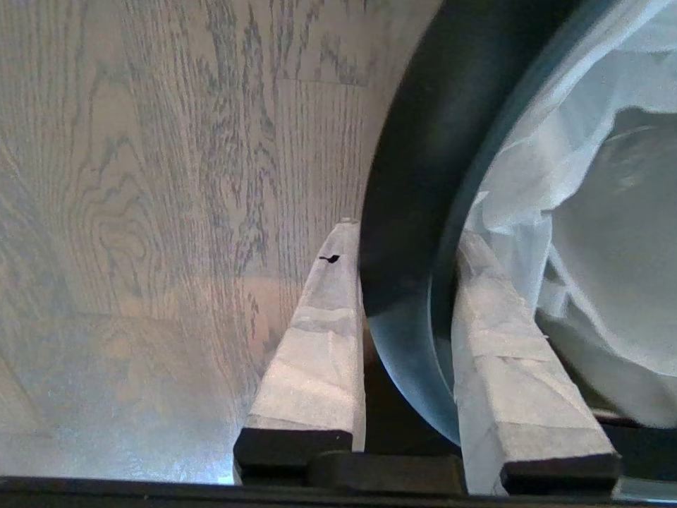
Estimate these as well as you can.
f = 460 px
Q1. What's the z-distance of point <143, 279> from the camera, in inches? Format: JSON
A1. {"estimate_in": 21.7}

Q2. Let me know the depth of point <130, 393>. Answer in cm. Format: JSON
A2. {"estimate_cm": 68.0}

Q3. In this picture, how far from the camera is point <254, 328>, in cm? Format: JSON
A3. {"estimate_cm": 58.6}

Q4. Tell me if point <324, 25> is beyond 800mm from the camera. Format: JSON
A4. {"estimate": false}

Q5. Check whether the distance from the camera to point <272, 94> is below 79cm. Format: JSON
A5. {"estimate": true}

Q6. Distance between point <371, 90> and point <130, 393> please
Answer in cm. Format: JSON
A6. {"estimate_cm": 55.2}

